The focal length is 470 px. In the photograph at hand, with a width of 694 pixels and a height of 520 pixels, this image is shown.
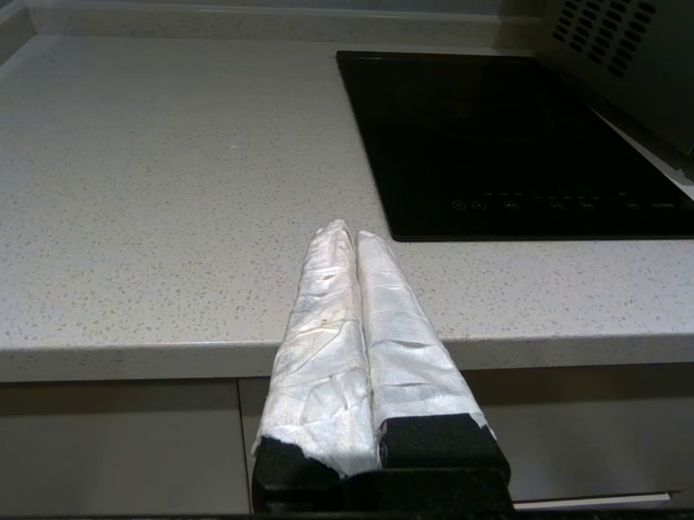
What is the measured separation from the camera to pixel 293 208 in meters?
0.415

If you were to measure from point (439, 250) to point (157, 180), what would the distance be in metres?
0.263

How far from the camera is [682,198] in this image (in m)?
0.484

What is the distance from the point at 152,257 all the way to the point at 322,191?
0.549ft

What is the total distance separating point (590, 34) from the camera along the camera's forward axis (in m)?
0.621

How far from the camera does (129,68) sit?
1.974 ft

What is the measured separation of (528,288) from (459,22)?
0.562m

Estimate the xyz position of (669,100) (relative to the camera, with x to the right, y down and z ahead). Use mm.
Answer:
(341, -170, 526)

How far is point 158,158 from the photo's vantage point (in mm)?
452

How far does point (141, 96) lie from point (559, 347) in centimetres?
51.8

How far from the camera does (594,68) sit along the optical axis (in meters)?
0.616

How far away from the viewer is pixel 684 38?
1.631 feet

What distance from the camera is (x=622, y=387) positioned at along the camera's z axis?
1.346 feet

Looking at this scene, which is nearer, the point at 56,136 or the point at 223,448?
the point at 223,448

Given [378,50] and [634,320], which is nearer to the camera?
[634,320]

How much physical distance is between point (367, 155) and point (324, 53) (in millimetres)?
300

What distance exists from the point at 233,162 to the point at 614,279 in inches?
13.91

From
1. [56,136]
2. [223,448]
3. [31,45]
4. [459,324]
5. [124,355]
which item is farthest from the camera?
[31,45]

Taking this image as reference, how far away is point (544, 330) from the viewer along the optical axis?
344 millimetres

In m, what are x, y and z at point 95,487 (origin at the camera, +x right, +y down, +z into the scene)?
(-0.239, 0.216, 0.418)

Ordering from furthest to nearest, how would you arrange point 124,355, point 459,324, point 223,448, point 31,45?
point 31,45
point 223,448
point 459,324
point 124,355

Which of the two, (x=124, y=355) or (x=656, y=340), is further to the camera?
(x=656, y=340)

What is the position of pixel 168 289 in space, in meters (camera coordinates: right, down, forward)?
(-0.130, 0.021, 0.329)
